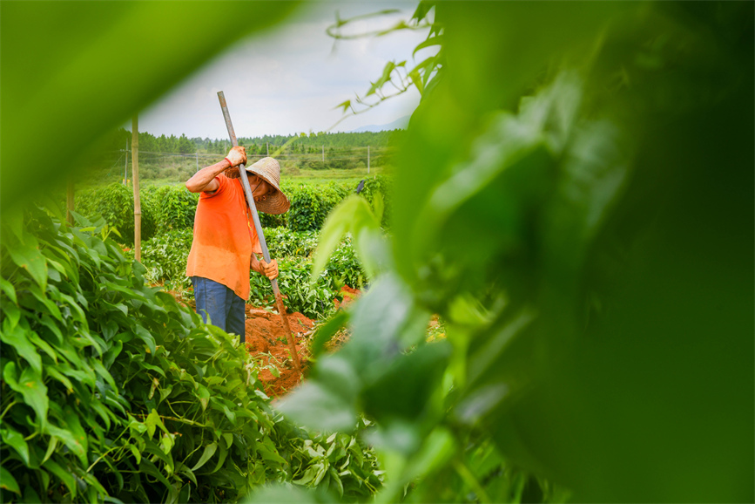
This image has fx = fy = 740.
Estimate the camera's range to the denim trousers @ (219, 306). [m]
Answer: ~4.438 m.
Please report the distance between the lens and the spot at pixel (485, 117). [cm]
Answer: ~130.8 cm.
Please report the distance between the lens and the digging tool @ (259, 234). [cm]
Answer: ~421.1 cm.
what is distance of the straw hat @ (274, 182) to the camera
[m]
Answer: ~4.505 m.
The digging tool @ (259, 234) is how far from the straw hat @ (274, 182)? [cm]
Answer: ~43.9 cm.
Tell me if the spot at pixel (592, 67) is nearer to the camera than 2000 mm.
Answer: Yes.
